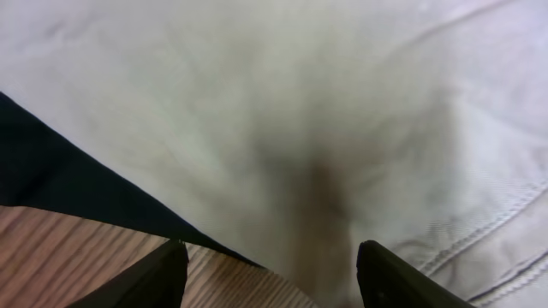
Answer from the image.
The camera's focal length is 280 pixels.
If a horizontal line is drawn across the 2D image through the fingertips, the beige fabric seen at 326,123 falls above it.
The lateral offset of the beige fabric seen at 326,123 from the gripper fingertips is 27 mm to the right.
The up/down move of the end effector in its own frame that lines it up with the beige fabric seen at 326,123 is 27 mm up.
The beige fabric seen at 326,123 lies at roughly 139 mm from the camera.
